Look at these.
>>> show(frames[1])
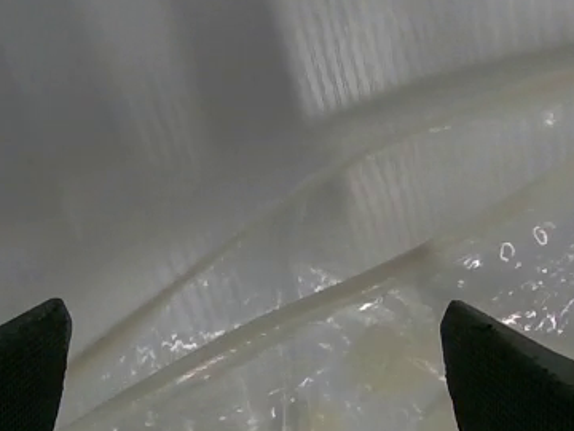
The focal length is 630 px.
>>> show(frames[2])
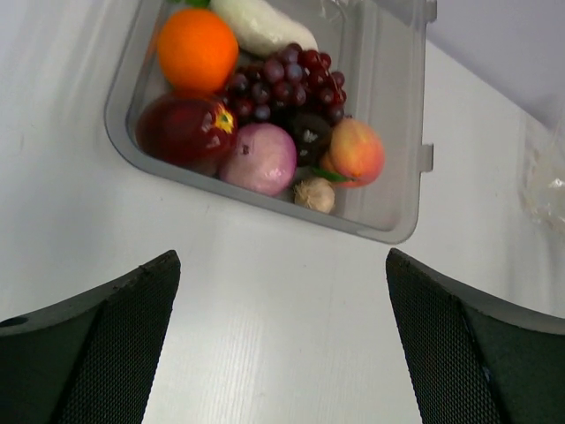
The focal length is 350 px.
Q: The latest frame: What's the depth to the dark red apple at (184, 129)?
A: 10.6 in
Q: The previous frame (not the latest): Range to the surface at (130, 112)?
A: 7.3 in
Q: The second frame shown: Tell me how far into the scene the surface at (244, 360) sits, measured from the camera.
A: 13.3 in
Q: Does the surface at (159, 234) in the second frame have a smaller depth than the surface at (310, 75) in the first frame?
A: nope
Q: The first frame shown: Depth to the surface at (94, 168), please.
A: 7.4 in
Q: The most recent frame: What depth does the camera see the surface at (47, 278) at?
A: 10.8 in
